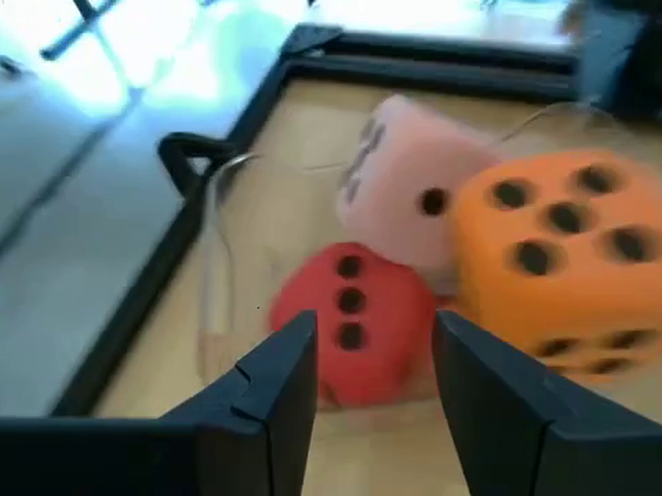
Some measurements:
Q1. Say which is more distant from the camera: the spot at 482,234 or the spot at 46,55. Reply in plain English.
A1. Farther: the spot at 46,55

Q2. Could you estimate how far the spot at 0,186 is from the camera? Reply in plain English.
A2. The spot at 0,186 sits about 5.8 feet away.

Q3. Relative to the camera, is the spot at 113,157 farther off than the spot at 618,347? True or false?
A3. true

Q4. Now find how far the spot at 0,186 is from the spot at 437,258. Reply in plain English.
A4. Close to 6.7 feet.

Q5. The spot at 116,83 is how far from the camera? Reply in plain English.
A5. Somewhere near 6.9 feet.

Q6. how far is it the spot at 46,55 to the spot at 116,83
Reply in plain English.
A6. About 1.8 feet, straight-line.

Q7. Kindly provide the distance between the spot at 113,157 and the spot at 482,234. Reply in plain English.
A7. Somewhere around 6.2 feet.

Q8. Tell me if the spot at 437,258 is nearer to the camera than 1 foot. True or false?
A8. true

